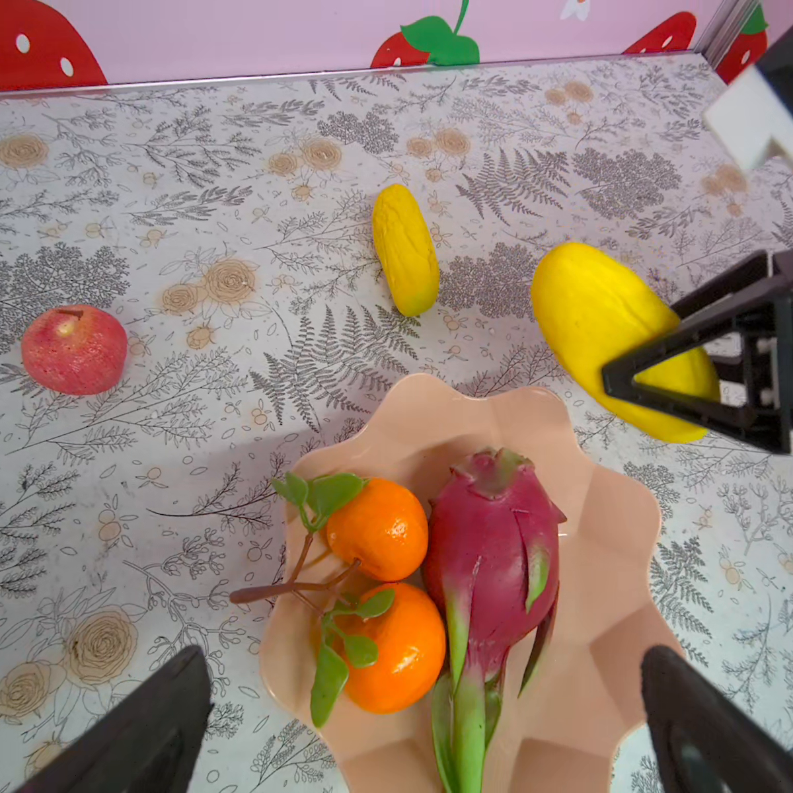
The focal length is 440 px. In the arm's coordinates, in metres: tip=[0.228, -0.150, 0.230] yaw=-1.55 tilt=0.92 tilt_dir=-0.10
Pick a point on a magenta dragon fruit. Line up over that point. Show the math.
Magenta dragon fruit: at (490, 568)
Spot straight below the gripper: (384, 651)
Offset right in the picture ≈ 0.054 m
Offset up in the picture ≈ 0.036 m
Picture right, in the arm's axes = (cos(yaw), sin(yaw)) = (cos(-1.55), sin(-1.55)) = (0.021, -1.000)
Picture up, in the arm's axes = (-sin(yaw), cos(yaw)) = (1.000, 0.021)
Move = offset right · picture right + offset up · picture up = 0.054 · (0.021, -1.000) + 0.036 · (1.000, 0.021) = (0.037, -0.053) m
Goal = tip + move = (0.228, -0.150) + (0.037, -0.053) = (0.265, -0.203) m
Length of the move = √(0.037² + (-0.053)²) = 0.065 m
Already lined up (within 0.02 m)? 0.065 ≥ 0.02, so no
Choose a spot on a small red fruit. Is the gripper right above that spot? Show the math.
Small red fruit: at (75, 337)
Spot straight below the gripper: (384, 651)
Offset right in the picture ≈ -0.205 m
Offset up in the picture ≈ 0.173 m
Picture right, in the arm's axes = (cos(yaw), sin(yaw)) = (cos(-1.55), sin(-1.55)) = (0.021, -1.000)
Picture up, in the arm's axes = (-sin(yaw), cos(yaw)) = (1.000, 0.021)
Move = offset right · picture right + offset up · picture up = -0.205 · (0.021, -1.000) + 0.173 · (1.000, 0.021) = (0.169, 0.209) m
Goal = tip + move = (0.228, -0.150) + (0.169, 0.209) = (0.397, 0.059) m
Length of the move = √(0.169² + 0.209²) = 0.269 m
Lined up (within 0.02 m)? 0.269 ≥ 0.02, so no
